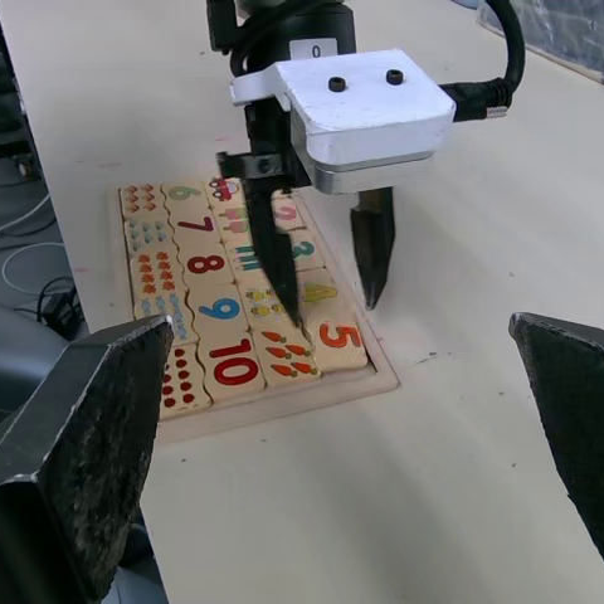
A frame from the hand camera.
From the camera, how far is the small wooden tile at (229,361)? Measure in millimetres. 240
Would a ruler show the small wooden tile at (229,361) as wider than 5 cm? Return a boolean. false
